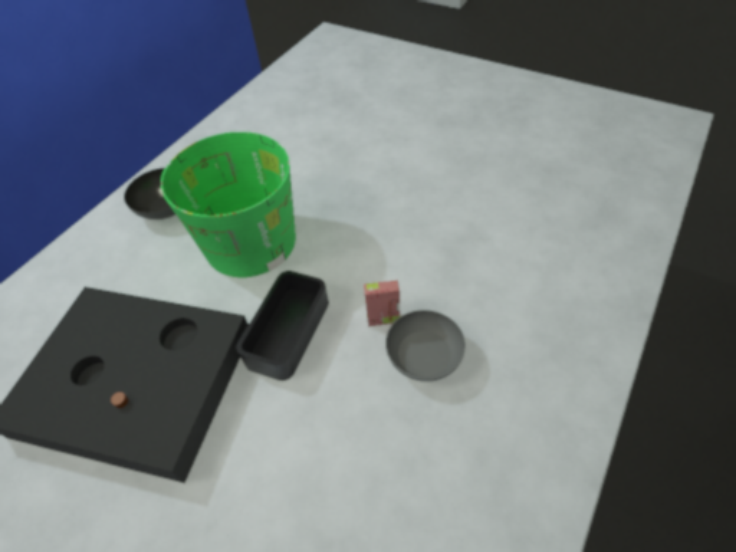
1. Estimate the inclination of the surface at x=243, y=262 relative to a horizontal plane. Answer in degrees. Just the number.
84
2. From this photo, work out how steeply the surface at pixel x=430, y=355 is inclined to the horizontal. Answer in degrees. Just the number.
0
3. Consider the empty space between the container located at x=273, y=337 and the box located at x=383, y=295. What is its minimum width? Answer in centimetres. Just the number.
5
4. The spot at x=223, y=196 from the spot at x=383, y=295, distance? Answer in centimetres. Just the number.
30
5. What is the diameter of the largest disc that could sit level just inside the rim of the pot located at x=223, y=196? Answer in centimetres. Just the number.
15
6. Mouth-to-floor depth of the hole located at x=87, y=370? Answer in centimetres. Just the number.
2
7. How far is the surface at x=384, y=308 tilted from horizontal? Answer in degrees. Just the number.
90
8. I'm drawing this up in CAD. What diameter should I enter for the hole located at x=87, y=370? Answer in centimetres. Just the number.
4
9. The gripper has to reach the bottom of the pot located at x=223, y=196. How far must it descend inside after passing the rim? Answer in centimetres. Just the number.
12
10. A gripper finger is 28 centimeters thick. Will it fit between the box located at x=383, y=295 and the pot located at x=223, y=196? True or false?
false
